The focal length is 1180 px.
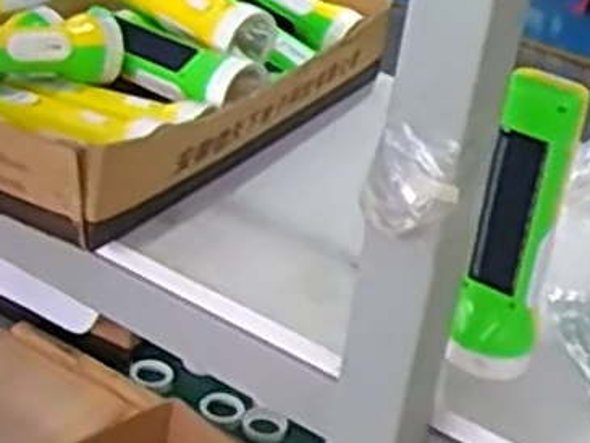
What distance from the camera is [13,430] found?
147.3 centimetres

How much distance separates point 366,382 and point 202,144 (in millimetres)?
238

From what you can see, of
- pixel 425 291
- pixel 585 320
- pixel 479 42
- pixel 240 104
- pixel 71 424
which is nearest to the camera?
pixel 479 42

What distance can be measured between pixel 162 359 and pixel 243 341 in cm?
81.8

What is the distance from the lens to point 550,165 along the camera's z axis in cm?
61.4

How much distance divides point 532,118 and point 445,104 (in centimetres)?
9.8

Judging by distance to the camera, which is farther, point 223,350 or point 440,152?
point 223,350

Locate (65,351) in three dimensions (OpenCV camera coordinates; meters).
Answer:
(-0.305, 0.172, 1.571)

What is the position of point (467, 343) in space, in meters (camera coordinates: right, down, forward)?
(0.096, 0.068, 0.668)

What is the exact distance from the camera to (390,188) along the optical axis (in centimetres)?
54.9

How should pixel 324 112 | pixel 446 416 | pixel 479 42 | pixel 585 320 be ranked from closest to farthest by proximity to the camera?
1. pixel 479 42
2. pixel 446 416
3. pixel 585 320
4. pixel 324 112

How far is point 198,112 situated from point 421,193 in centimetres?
29.9

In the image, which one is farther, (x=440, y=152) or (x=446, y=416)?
(x=446, y=416)

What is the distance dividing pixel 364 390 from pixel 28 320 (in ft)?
3.51

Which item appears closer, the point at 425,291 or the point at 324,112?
the point at 425,291

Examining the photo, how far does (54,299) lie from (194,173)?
88.0 cm

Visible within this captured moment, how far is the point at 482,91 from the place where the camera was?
51.5 cm

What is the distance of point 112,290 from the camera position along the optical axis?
2.520 feet

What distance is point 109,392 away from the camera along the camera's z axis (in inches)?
59.73

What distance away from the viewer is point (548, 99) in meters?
0.59

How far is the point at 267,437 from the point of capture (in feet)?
4.84

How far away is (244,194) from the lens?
0.85 meters

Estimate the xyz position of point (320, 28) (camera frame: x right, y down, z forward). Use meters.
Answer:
(0.022, -0.167, 1.015)
